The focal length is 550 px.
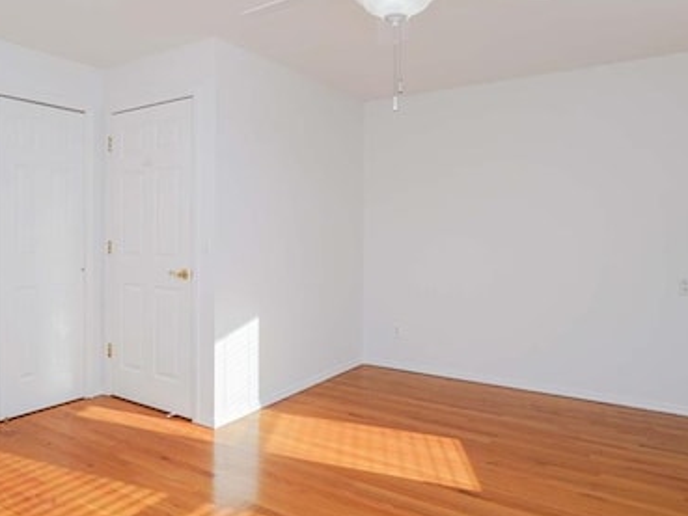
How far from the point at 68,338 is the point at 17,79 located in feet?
6.05

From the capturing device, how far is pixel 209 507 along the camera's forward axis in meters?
2.50

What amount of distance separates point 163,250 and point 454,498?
230cm

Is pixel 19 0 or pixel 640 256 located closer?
pixel 19 0

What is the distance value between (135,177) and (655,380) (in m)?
3.99

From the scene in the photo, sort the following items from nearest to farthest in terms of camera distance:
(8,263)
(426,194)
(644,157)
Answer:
(8,263), (644,157), (426,194)

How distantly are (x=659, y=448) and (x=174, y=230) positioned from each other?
127 inches

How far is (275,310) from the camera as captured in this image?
407 cm

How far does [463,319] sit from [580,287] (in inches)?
36.6

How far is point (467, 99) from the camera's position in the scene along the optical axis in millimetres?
4835

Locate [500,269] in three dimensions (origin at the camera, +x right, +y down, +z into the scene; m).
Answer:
(1.25, 0.08, 4.79)

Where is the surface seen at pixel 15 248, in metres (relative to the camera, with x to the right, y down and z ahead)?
(-2.21, -0.06, 3.40)

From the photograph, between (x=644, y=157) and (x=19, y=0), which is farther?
(x=644, y=157)

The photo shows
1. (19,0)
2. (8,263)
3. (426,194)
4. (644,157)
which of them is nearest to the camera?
(19,0)

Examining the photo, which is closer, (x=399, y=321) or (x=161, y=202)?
(x=161, y=202)

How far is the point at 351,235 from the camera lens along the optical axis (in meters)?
5.15

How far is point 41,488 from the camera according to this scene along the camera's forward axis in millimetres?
2543

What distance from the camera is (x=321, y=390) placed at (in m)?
4.46

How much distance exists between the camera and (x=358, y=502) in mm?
2672

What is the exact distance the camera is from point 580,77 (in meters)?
4.43

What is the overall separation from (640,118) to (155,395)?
3.99 metres

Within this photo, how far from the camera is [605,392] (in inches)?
176

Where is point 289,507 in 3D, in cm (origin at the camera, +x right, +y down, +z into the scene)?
(-26, 114, 256)
